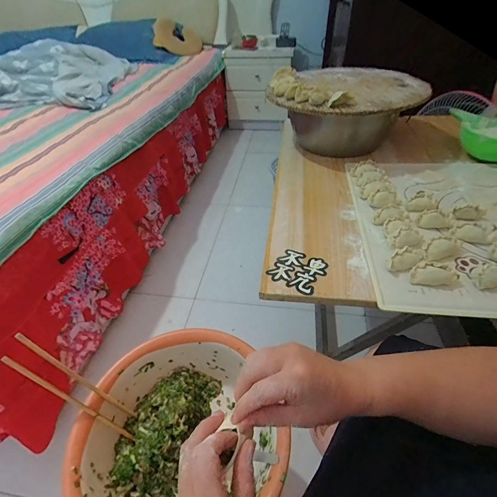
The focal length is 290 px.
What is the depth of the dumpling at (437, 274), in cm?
40.1
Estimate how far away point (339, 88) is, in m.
0.65
